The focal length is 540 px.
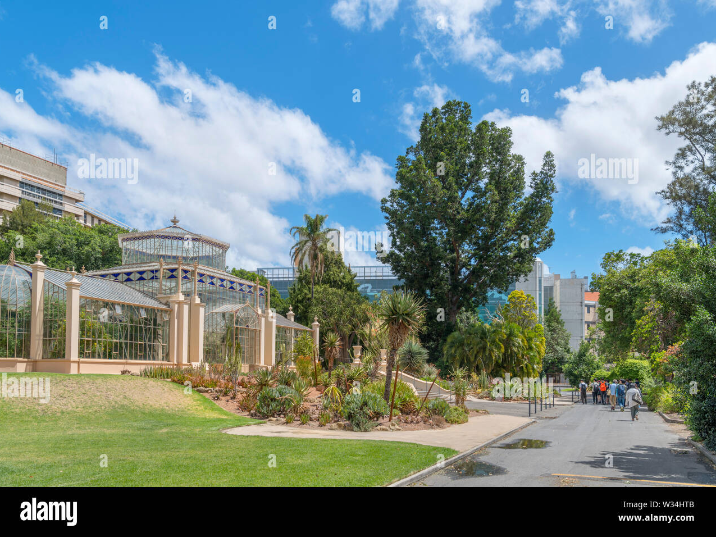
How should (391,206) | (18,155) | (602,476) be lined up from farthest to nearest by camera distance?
(18,155) > (391,206) > (602,476)

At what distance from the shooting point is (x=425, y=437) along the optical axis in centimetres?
1632

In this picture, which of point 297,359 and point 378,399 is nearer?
point 378,399

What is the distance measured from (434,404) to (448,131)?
2980 cm

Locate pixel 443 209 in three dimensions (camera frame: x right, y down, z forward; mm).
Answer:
(6961, -4788, 43729)

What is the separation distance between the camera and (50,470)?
392 inches

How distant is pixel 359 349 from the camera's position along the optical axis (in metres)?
43.4

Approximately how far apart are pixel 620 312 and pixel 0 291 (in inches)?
1593

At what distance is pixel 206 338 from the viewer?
3299 cm

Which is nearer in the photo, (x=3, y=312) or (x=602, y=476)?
(x=602, y=476)

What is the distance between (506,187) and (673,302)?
31.5 meters

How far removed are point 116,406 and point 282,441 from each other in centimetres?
923

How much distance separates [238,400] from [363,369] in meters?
5.69

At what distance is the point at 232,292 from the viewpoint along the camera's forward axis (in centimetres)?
3842

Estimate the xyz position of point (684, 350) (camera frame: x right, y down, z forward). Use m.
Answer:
(7.96, 2.00, 13.07)

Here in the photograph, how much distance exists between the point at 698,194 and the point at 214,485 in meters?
34.6

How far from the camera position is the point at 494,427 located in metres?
19.9

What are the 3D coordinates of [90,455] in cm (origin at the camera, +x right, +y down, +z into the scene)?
(-581, 407, 1164)

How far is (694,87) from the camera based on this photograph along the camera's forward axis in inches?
1278

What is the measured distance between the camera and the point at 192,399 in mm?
23146

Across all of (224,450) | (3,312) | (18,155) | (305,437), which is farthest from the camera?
(18,155)
